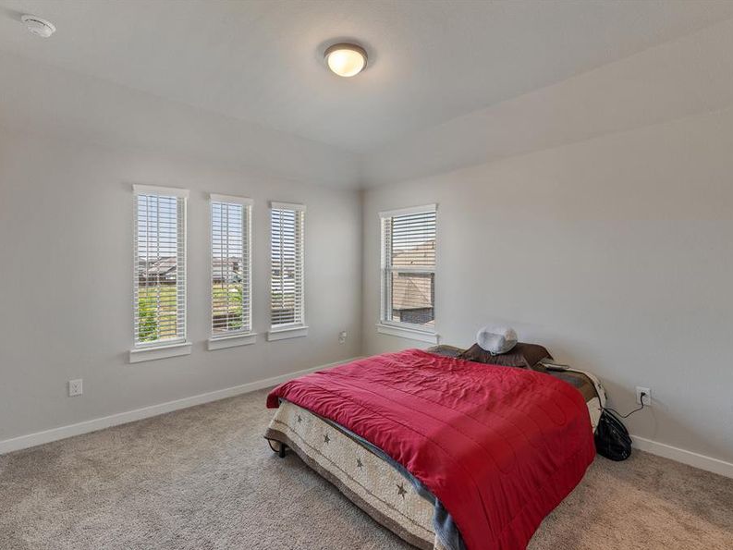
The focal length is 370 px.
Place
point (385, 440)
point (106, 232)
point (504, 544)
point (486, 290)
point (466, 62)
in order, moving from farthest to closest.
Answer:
point (486, 290) → point (106, 232) → point (466, 62) → point (385, 440) → point (504, 544)

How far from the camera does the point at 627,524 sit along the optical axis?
1.91 m

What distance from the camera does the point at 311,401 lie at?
7.78 ft

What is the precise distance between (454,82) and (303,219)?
236 centimetres

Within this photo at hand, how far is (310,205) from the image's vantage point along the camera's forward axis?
442cm

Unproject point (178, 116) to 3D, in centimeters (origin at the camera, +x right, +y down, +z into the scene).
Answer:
(-152, -128, 301)

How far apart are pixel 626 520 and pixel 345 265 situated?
3.63 meters

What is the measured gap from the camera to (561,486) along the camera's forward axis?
2013 millimetres

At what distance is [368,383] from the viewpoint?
252 cm

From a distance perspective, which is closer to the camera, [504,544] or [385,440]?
[504,544]

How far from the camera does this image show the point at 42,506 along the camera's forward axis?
6.81 feet

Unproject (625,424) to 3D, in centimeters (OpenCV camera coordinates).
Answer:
(197, 114, 277)

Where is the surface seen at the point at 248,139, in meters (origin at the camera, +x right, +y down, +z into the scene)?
(-1.11, -1.27, 3.45)

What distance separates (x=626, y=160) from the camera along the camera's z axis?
275cm

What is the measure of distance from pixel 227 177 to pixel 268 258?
36.8 inches

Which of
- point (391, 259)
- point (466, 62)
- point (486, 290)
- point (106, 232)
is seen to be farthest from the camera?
point (391, 259)

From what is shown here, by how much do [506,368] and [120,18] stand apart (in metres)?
3.31

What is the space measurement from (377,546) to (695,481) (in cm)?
210

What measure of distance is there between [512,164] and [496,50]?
1.38 m

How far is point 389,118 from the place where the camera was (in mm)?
3236

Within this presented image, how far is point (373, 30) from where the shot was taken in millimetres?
2075

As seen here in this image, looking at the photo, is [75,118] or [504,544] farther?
[75,118]

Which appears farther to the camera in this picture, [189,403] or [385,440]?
[189,403]
